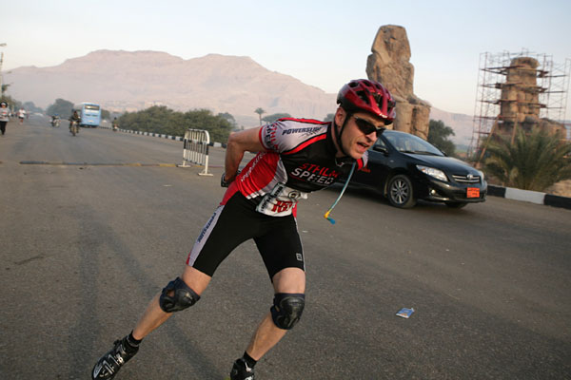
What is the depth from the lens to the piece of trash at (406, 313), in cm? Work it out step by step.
Edges: (396, 312), (413, 313)
True size parallel to the image plane ≈ 14.5 cm
Apparent size = √((413 − 396)² + (313 − 312)²) = 17 px
Focal length ≈ 440 px
Distance = focal length × true size ÷ apparent size = 440 × 14.5 ÷ 17 = 375.3 cm
